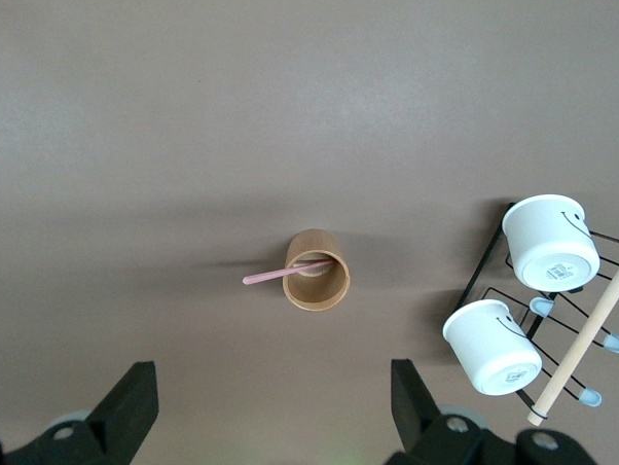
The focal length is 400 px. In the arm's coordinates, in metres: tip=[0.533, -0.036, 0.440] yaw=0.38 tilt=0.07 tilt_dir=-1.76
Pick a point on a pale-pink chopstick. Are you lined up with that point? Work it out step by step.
Pale-pink chopstick: pixel (279, 273)
Spot straight below the gripper: (302, 208)
Error right in the image ≈ -0.025 m
Error up in the image ≈ -0.060 m
Image right, in the arm's axes = (cos(yaw), sin(yaw)) = (cos(0.38), sin(0.38)) = (0.929, 0.371)
Image up, in the arm's axes = (-sin(yaw), cos(yaw)) = (-0.371, 0.929)
Move = error right · image right + error up · image up = -0.025 · (0.929, 0.371) + (-0.060) · (-0.371, 0.929) = (-0.001, -0.065) m
Goal = tip + move = (0.533, -0.036) + (-0.001, -0.065) = (0.532, -0.101) m
Distance to move = √((-0.001)² + (-0.065)²) = 0.065 m
Lined up (within 0.02 m)? 0.065 ≥ 0.02, so no
